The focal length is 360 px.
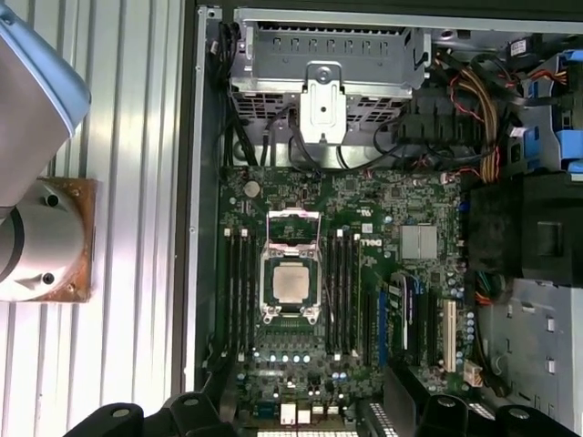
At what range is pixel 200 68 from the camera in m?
0.308

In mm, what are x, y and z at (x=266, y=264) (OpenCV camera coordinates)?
(-29, 51, 447)

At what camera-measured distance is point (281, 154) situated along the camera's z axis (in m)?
0.471

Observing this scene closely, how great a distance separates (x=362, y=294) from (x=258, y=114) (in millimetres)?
259

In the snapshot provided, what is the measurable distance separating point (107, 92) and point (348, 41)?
0.318m

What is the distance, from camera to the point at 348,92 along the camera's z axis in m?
0.382

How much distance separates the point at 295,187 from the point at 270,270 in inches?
4.30

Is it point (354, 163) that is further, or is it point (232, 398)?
point (354, 163)

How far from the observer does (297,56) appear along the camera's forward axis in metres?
0.380

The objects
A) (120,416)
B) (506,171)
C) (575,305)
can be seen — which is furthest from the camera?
(506,171)

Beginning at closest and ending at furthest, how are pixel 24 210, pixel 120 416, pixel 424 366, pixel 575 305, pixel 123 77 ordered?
pixel 120 416 → pixel 575 305 → pixel 24 210 → pixel 424 366 → pixel 123 77

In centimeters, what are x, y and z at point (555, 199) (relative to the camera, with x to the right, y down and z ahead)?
(23.9, -2.1, 32.1)

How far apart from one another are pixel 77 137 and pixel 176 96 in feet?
0.455

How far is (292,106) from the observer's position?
408 millimetres

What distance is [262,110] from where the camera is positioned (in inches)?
17.24

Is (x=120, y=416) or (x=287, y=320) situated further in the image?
(x=287, y=320)

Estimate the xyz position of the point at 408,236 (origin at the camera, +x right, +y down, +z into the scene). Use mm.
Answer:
(147, 16, 447)

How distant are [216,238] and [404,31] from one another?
31.0cm

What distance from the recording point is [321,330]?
1.466ft

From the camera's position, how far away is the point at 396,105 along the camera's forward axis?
16.02 inches

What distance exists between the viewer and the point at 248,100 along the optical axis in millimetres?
405

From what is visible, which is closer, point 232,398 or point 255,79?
point 232,398

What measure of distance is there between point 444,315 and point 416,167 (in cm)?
18.8
